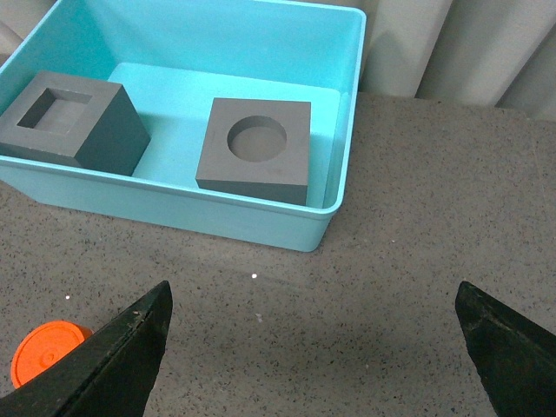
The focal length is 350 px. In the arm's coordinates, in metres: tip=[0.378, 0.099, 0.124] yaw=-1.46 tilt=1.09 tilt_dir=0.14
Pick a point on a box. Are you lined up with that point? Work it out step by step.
Box: at (321, 227)
Going straight down, the gripper lands at: (297, 379)
Offset right in the picture ≈ 0.019 m
Offset up in the picture ≈ 0.099 m
Picture right, in the arm's axes = (cos(yaw), sin(yaw)) = (cos(-1.46), sin(-1.46)) = (0.111, -0.994)
Picture up, in the arm's axes = (-sin(yaw), cos(yaw)) = (0.994, 0.111)
Move = offset right × picture right + offset up × picture up = 0.019 × (0.111, -0.994) + 0.099 × (0.994, 0.111) = (0.101, -0.008) m
New position = tip + move = (0.378, 0.099) + (0.101, -0.008) = (0.479, 0.091) m
Distance to move = √(0.101² + (-0.008)²) = 0.101 m
Lined up (within 0.02 m)? 0.101 ≥ 0.02, so no
